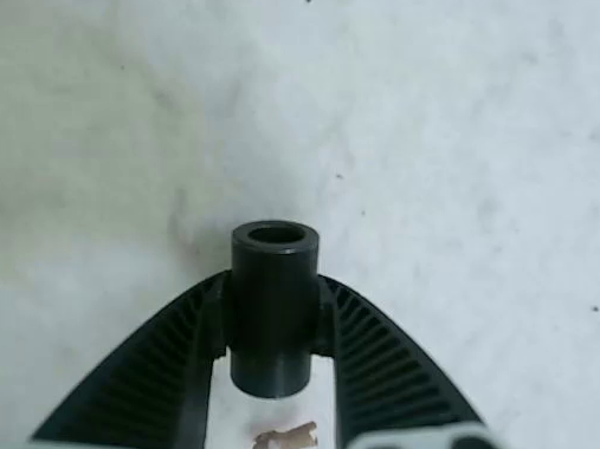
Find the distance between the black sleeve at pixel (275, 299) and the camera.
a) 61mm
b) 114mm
b
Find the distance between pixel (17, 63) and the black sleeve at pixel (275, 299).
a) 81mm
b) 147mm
a
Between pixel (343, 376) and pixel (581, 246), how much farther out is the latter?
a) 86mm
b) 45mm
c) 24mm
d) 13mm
b
